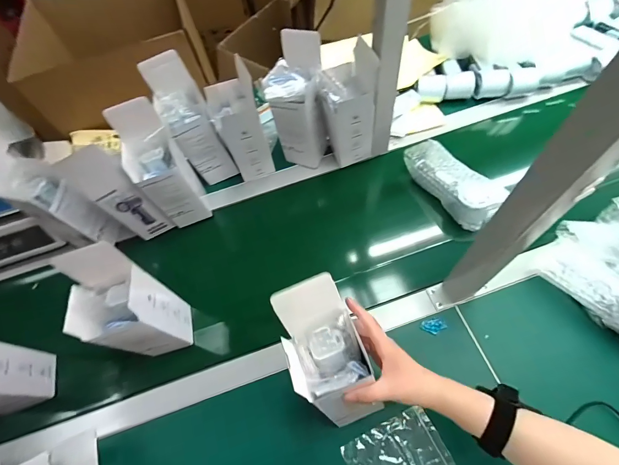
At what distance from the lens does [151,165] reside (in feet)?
1.81

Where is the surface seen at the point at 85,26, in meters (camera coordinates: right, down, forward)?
(-0.632, -0.582, 0.918)

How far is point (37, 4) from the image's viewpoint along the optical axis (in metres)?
0.83

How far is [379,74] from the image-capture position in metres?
0.52

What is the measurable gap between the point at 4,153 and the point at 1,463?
537mm

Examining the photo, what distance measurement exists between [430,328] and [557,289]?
0.685ft

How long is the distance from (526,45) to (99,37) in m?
1.12

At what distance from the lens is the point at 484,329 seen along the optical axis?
1.706 ft

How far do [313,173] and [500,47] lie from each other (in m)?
0.51

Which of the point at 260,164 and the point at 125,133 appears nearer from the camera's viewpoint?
the point at 125,133

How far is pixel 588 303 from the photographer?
47.9cm

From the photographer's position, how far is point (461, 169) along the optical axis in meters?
0.60

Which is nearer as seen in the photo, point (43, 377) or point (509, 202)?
point (509, 202)

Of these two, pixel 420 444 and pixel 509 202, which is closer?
pixel 509 202

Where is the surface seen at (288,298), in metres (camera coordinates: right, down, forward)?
(-0.022, 0.070, 0.342)

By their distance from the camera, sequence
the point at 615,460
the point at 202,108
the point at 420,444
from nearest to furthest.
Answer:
the point at 615,460 < the point at 420,444 < the point at 202,108

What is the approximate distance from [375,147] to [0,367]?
71.9 cm

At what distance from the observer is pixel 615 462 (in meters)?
0.29

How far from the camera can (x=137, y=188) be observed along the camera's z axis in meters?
0.54

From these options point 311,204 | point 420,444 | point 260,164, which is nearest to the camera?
point 420,444

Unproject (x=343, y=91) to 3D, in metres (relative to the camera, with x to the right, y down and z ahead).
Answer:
(0.057, -0.233, 0.539)

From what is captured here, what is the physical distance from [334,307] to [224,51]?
1.52m

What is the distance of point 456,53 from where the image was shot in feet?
2.52
